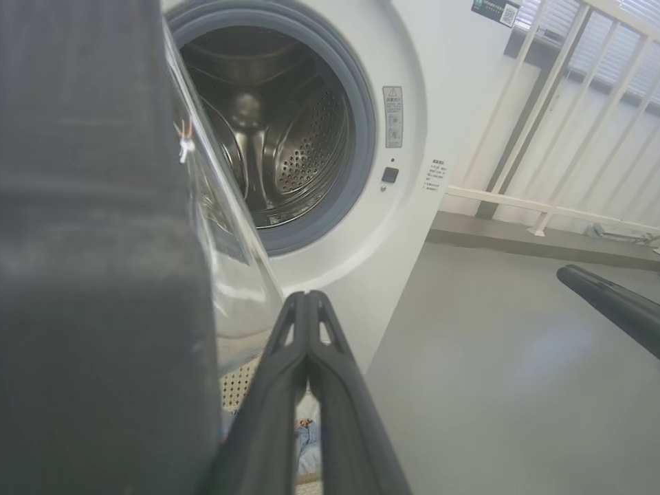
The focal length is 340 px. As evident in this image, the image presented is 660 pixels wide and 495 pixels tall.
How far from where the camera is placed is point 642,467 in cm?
69.5

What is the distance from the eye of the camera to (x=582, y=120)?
1.288 metres

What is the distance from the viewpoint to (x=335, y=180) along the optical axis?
0.506m

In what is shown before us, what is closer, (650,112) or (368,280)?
(368,280)

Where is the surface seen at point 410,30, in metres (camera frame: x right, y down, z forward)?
(0.090, -0.244, 0.375)

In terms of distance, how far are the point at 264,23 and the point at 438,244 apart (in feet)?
4.020

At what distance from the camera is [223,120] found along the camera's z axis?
0.671 metres

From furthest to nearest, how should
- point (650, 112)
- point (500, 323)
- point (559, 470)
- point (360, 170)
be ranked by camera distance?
point (650, 112) > point (500, 323) > point (559, 470) > point (360, 170)

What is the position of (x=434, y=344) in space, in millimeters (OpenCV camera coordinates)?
(263, 246, 883)

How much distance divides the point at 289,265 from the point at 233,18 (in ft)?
1.097

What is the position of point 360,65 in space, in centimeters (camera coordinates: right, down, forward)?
(3.7, -21.8, 40.1)

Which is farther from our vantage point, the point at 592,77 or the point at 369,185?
the point at 592,77

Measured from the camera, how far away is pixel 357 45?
385mm

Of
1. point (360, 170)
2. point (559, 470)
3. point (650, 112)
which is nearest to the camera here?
point (360, 170)

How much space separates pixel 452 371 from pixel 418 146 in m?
0.577

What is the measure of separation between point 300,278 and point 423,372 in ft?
1.376

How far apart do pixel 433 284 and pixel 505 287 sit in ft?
0.972

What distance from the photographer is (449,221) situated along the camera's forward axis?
4.895ft

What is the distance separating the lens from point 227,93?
0.654 meters

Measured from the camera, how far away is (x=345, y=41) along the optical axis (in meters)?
0.382

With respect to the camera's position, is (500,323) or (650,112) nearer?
(500,323)

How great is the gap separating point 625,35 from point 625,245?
3.130 feet

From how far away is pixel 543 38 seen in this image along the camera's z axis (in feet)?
3.663
